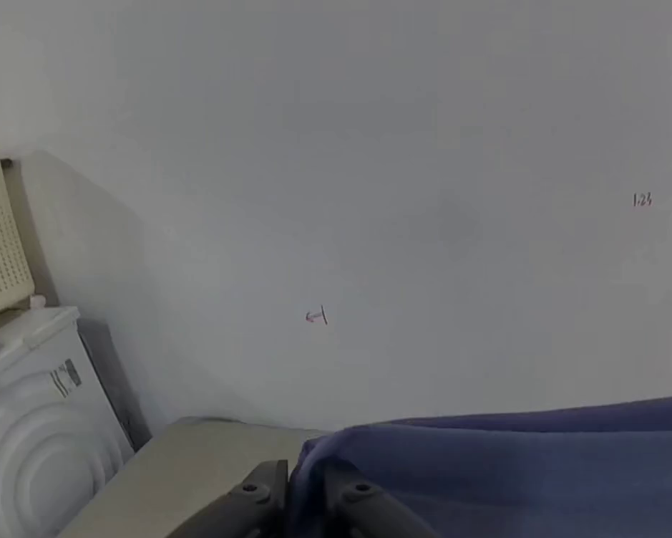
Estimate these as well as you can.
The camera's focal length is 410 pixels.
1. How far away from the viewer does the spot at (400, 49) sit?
63.2 centimeters
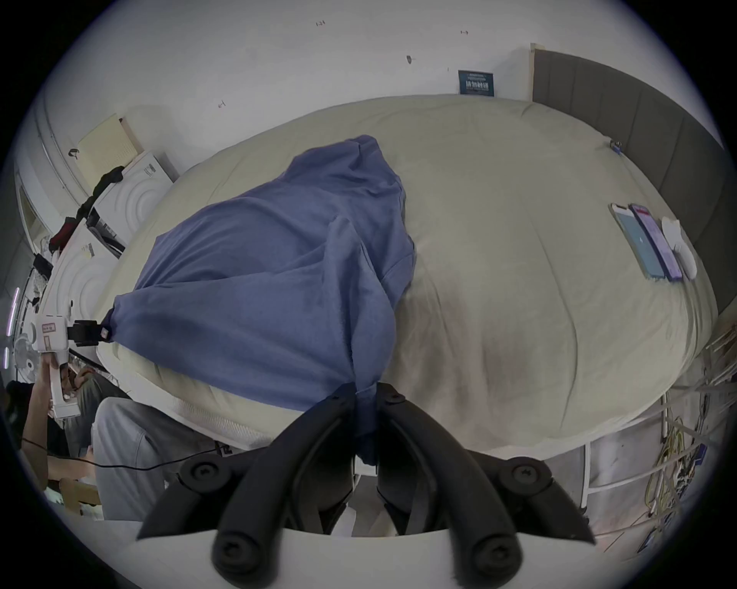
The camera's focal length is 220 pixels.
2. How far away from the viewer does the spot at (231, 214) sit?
31.1 centimeters
